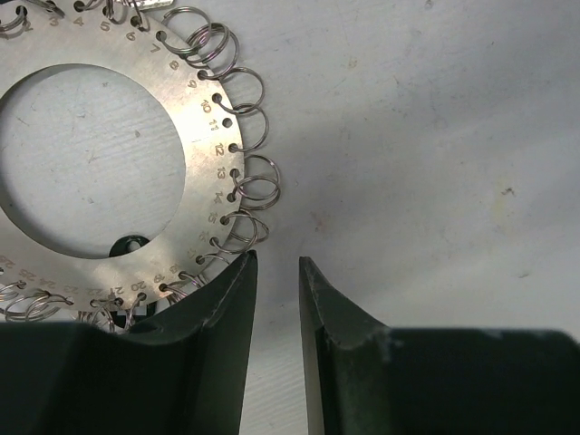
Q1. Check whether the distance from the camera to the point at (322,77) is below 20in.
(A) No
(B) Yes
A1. B

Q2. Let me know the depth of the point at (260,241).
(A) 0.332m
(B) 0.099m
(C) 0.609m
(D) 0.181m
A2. D

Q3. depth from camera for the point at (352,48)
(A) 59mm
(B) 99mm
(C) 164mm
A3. C

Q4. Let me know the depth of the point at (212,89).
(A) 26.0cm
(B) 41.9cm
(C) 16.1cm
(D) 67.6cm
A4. C

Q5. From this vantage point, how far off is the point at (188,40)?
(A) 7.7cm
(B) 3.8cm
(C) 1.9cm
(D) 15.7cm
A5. D

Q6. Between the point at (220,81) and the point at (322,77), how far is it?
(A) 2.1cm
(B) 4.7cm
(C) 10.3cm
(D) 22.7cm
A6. B

